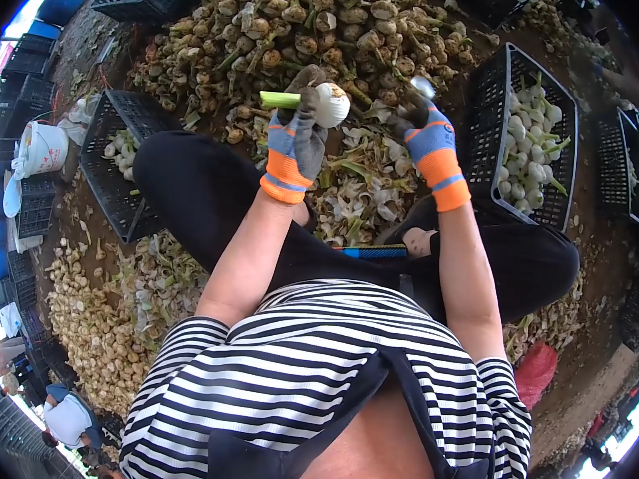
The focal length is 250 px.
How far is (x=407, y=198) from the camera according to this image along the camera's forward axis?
0.618 meters

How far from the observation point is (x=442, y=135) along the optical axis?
262mm

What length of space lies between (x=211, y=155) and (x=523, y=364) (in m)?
1.129

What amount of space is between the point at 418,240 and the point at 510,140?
367 millimetres

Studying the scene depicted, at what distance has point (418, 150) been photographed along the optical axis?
0.278m

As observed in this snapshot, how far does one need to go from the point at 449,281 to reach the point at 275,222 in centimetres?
25.4

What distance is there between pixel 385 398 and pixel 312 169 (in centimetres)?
26.0

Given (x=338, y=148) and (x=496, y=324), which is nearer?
(x=496, y=324)

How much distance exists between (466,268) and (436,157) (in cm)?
15.0

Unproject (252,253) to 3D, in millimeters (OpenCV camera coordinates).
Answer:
(-85, 18, 307)

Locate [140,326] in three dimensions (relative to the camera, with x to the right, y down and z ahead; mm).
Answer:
(-665, 319, 690)

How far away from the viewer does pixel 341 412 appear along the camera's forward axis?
0.128 m

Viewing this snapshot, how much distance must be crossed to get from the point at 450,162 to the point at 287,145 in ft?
0.655

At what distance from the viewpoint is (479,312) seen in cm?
27.1

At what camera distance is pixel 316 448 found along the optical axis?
107 millimetres

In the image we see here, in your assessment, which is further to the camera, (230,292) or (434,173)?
(230,292)

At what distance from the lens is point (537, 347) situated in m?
0.595

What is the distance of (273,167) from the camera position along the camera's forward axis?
278 millimetres

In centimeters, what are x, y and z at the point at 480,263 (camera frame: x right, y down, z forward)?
(21.5, 3.0, 27.5)

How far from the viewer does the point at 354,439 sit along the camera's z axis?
0.131 meters
